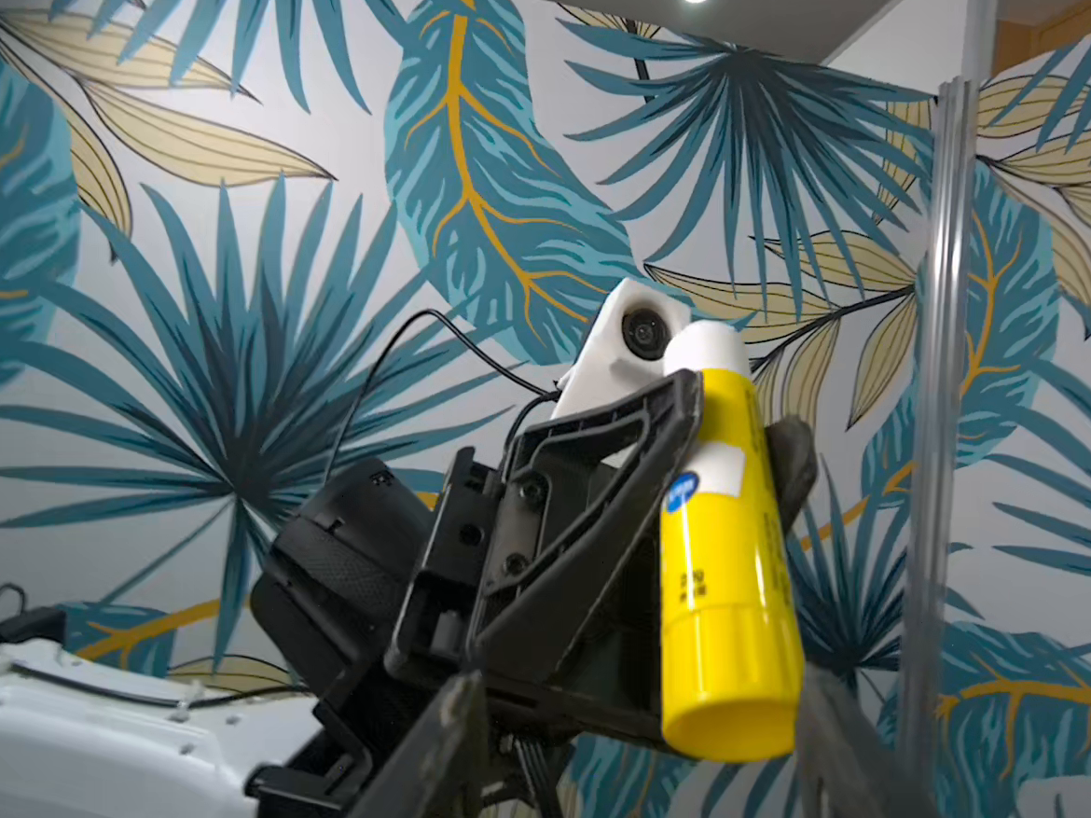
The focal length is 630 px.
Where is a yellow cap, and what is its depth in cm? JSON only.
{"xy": [729, 718], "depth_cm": 10.2}
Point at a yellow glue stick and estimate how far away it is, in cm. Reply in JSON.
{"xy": [723, 571], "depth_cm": 11.2}
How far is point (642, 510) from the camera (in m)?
0.13
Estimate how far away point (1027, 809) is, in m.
0.65
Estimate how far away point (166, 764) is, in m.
0.24
